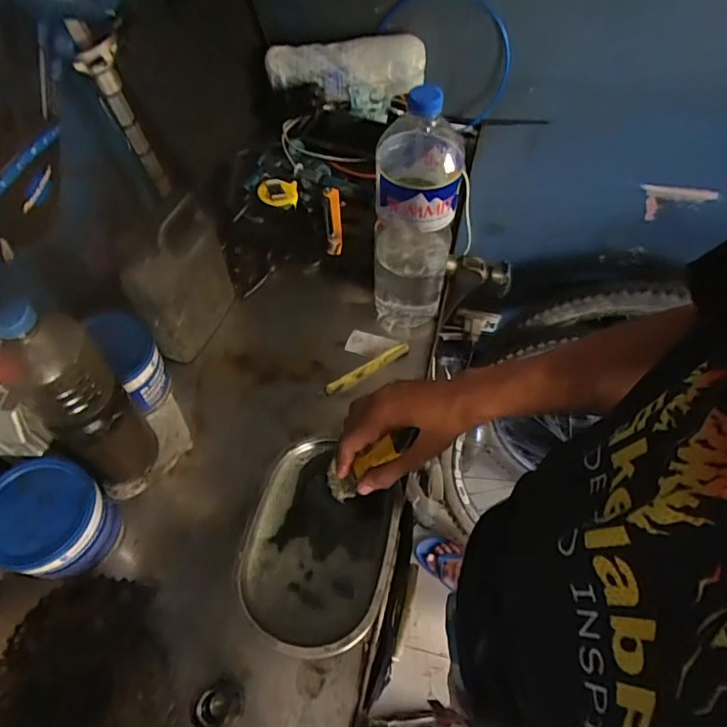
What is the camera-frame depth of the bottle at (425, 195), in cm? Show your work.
Edge pixels: (422, 84), (419, 334)
Actual size across the view ≈ 29.2 cm
Size in pixels = √((422 − 419)² + (334 − 84)²) = 250 px
Focal length ≈ 500 px
Distance from the camera = focal length × actual size ÷ size in pixels = 500 × 29.2 ÷ 250 = 58.4 cm
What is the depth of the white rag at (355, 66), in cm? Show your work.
Edge pixels: (267, 74), (426, 62)
Actual size across the view ≈ 25.7 cm
Size in pixels = √((426 − 267)² + (74 − 62)²) = 159 px
Distance from the camera = focal length × actual size ÷ size in pixels = 500 × 25.7 ÷ 159 = 80.8 cm
